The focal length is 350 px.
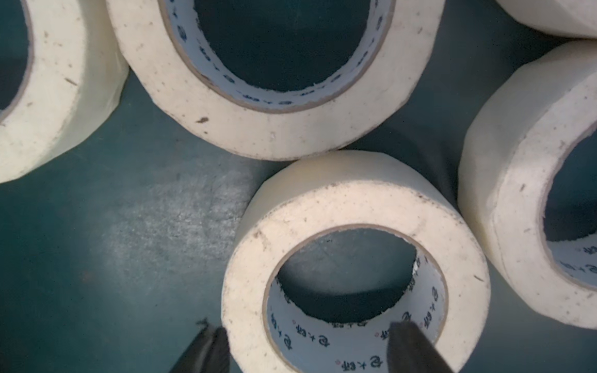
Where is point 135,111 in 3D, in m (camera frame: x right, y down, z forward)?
(-0.078, -0.034, 0.163)

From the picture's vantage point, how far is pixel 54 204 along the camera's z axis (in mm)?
178

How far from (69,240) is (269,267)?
114 millimetres

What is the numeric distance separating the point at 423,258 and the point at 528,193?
0.059 metres

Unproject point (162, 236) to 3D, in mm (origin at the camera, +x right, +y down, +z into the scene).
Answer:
(-72, 24, 185)

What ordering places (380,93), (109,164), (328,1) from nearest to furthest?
(380,93)
(328,1)
(109,164)

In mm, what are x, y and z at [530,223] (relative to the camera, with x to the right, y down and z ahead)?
(95, 14, 143)

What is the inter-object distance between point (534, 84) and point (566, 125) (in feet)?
0.067

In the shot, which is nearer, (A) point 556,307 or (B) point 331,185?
(B) point 331,185

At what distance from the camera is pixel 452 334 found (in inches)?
6.38

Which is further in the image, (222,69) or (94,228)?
(94,228)

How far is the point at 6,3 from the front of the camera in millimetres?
146

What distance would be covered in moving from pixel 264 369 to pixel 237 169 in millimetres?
88

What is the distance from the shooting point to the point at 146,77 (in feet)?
0.414

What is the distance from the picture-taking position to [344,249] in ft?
0.620

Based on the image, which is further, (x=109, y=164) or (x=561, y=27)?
(x=109, y=164)

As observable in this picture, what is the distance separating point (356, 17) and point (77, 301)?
203 mm

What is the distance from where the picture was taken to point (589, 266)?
0.167 m

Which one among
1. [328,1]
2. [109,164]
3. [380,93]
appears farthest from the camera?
[109,164]

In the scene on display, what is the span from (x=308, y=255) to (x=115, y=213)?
10.2 cm

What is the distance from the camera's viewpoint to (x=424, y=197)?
0.139m

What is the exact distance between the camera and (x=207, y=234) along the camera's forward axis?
0.606 ft

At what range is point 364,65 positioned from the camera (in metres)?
0.125
